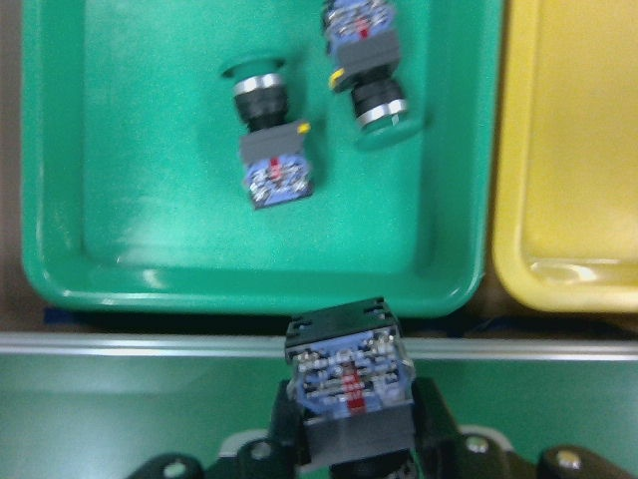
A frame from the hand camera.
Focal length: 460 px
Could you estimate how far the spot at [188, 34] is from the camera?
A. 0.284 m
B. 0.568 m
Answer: A
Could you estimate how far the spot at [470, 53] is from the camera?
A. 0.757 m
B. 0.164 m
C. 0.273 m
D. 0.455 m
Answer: C
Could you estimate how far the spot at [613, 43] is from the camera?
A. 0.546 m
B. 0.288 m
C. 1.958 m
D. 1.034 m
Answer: B
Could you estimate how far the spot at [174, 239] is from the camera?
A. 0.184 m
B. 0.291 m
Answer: B
